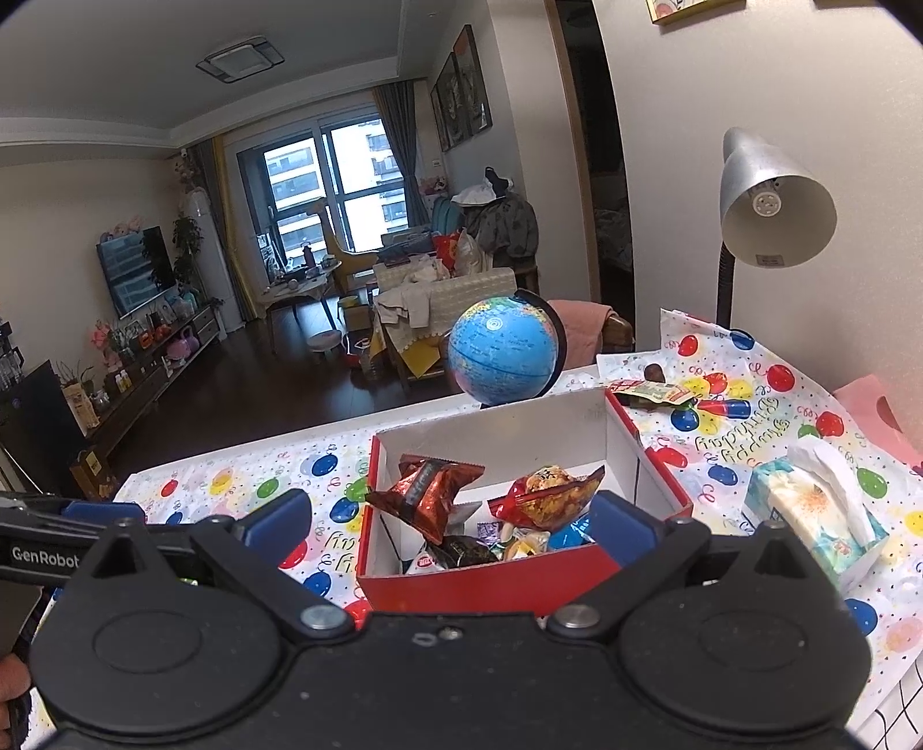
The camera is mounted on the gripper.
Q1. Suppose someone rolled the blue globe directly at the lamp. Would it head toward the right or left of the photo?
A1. right

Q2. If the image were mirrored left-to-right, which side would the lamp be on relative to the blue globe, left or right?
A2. left

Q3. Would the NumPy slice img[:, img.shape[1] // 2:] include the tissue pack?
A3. yes

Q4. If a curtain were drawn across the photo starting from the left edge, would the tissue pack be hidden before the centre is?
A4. no

